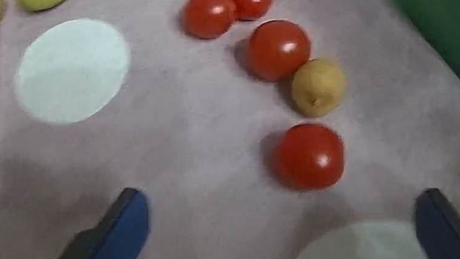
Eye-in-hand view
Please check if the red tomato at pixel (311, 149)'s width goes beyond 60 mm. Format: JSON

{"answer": false}

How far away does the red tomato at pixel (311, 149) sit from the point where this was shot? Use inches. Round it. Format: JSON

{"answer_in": 6}

